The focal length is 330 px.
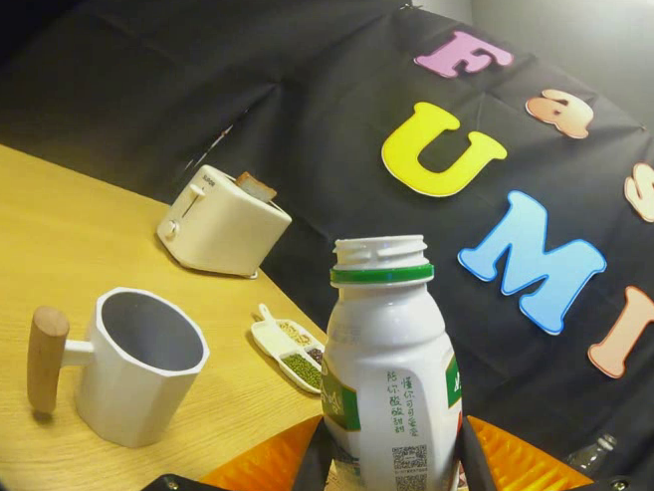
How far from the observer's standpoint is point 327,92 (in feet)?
3.873

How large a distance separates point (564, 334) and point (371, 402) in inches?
33.35

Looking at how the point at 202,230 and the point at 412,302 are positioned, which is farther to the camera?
the point at 202,230

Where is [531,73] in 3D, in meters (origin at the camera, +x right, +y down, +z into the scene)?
(0.733, -0.849, 0.949)

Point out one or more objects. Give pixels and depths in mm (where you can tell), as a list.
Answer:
- bottle [390,400]: 94 mm
- cup [137,365]: 133 mm
- table [5,241]

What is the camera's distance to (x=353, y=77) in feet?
3.858

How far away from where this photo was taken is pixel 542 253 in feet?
2.447

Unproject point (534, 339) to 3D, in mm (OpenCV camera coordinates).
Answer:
(529, 268, 687)

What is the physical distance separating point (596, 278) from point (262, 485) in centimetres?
96.0

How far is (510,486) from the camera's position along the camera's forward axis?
0.194 ft

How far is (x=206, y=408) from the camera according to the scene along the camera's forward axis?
0.261 m

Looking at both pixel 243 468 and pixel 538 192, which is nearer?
pixel 243 468

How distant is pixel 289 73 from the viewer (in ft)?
4.072

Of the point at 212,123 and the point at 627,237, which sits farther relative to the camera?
the point at 212,123

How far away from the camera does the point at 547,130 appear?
85.1cm

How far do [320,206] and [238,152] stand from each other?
18.80 inches

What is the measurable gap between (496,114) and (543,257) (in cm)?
59.9

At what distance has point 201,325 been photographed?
421mm
